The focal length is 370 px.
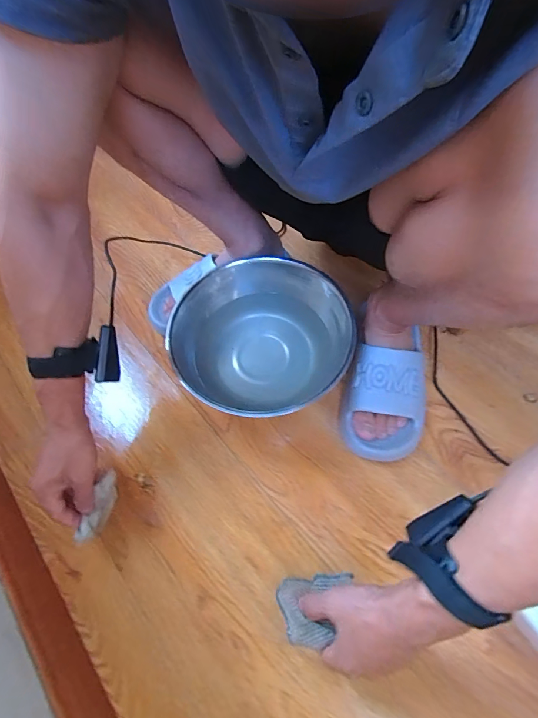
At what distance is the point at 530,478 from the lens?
253mm

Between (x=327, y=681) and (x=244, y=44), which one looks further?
(x=327, y=681)

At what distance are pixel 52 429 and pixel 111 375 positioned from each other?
0.085m

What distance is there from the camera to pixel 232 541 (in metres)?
0.478

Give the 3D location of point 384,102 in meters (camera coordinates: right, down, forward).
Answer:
(0.056, -0.124, 0.172)

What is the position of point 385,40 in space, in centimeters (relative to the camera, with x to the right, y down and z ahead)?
(5.4, -14.8, 16.3)

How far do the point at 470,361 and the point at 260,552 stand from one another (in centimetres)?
41.1

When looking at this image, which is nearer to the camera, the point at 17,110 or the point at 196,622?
the point at 17,110

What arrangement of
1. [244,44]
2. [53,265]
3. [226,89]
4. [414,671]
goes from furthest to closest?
[414,671], [53,265], [226,89], [244,44]

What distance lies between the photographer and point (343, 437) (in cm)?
52.6

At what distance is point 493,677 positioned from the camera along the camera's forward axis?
0.407 m

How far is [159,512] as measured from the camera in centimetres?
49.4

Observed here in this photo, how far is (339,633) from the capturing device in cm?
35.9

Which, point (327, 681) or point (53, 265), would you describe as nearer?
point (53, 265)

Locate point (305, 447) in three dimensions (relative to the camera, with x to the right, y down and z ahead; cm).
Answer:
(5.0, 12.3, 52.9)

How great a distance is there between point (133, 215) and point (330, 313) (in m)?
0.499

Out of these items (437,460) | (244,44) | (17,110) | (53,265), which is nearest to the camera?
(244,44)

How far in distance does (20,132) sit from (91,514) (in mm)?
405

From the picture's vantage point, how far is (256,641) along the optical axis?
43.0 cm

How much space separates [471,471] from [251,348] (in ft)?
1.142

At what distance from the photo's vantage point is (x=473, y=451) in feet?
1.681

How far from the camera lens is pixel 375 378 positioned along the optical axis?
0.497m

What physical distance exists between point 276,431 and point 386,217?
32.9cm
